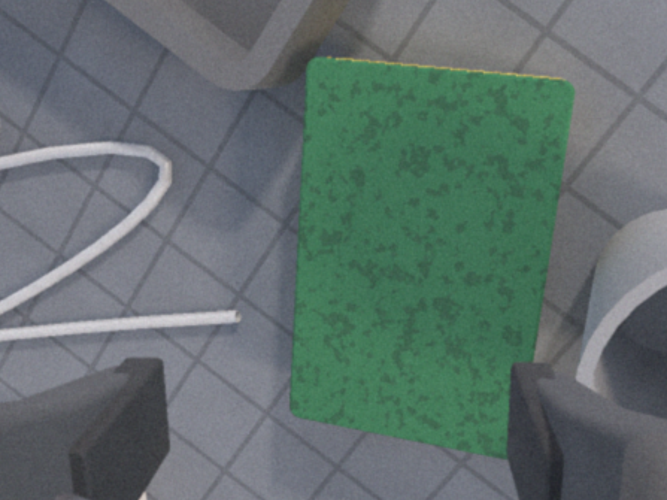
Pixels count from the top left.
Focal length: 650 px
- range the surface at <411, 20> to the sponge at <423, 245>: 68 millimetres
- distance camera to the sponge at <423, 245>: 180 millimetres
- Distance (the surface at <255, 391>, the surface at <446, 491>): 77 millimetres
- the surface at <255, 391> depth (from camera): 240 millimetres
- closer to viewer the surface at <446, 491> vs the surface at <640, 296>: the surface at <640, 296>
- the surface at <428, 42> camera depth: 189 millimetres
